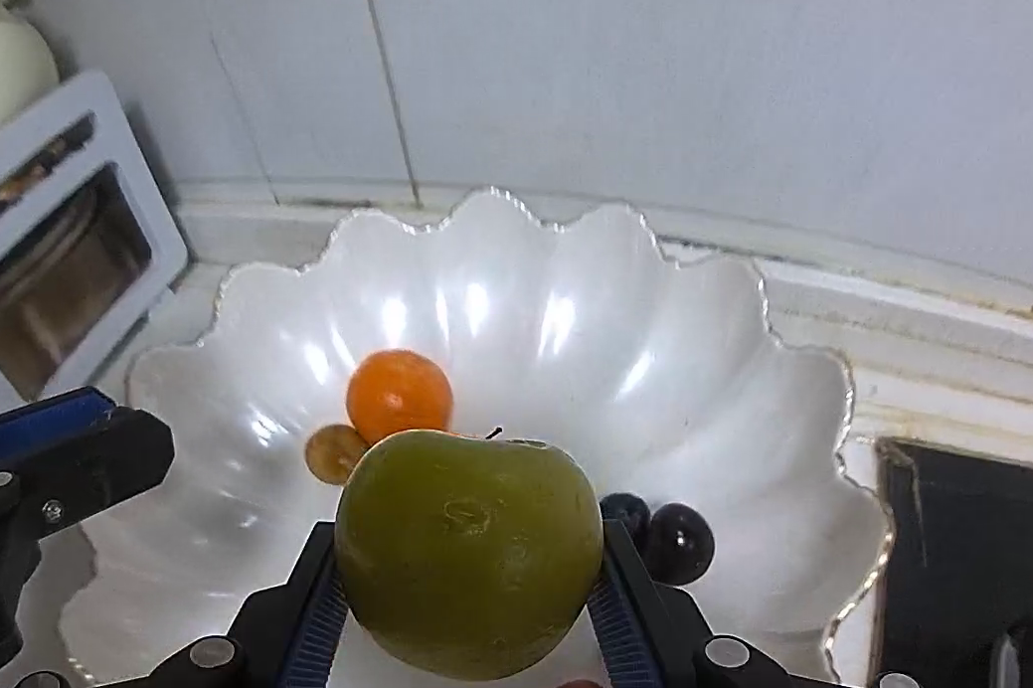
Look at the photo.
Suppose the robot is aiming for the green apple but is positioned above the blueberry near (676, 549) by mistake. To fix this, should it move right or left?
=> left
If a laser dot intended for the blueberry fell on the green apple, would the dot be off to the right or left of where it should be?
=> left
If a depth image from this camera shows near things brighter, would the blueberry appear brighter than the green apple?
=> no
